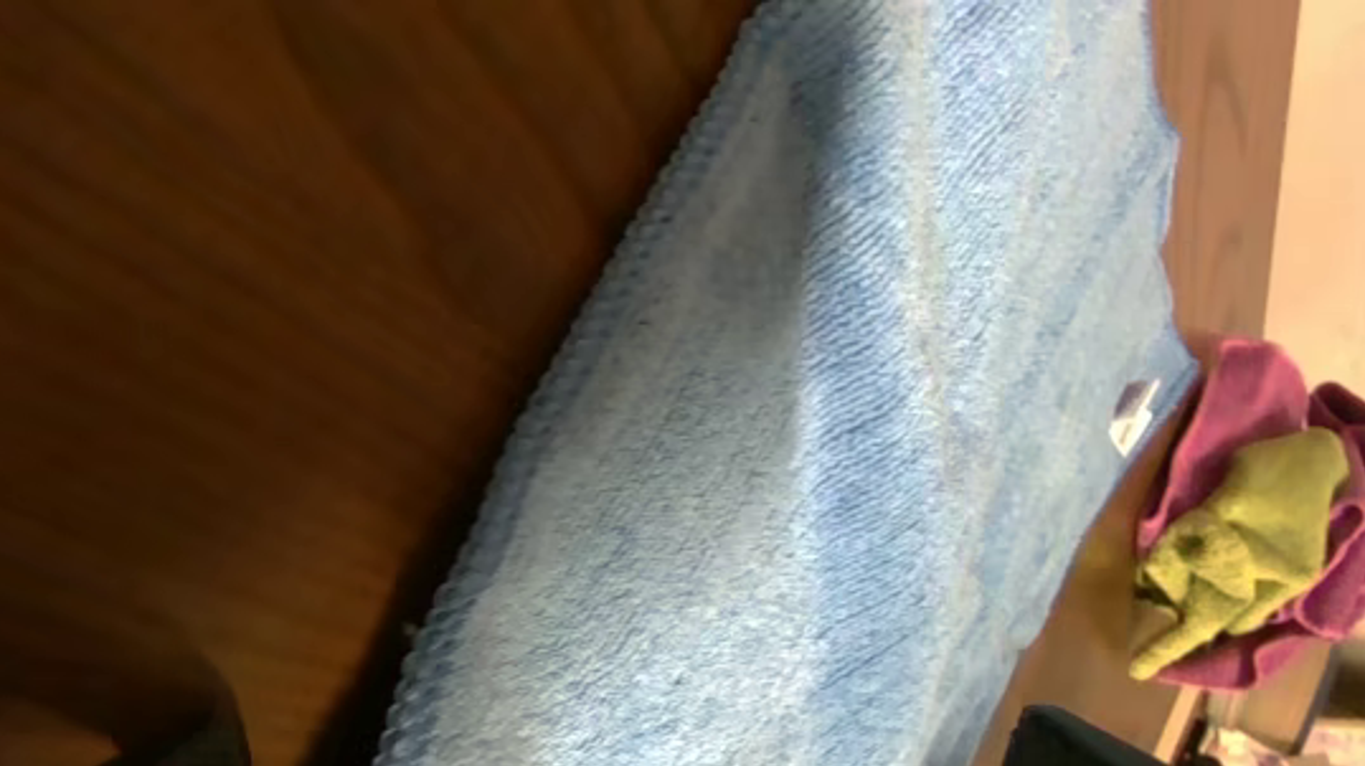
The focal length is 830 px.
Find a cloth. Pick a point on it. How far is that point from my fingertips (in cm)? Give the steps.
Where the fingertips would meet: at (597, 750), depth ≈ 9.5 cm
Cloth: at (1239, 556), depth ≈ 42.1 cm
Forward = object depth - fingertip depth = 42.1 - 9.5 = 32.6 cm
Right of the fingertips ≈ 32.8 cm
Down from the fingertips ≈ 1.7 cm
Distance = sqrt(forward^2 + right^2 + down^2) = sqrt(32.6^2 + 32.8^2 + 1.7^2) = 46.3 cm
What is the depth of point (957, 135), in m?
0.167
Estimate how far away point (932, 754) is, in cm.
28.4
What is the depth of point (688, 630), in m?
0.154
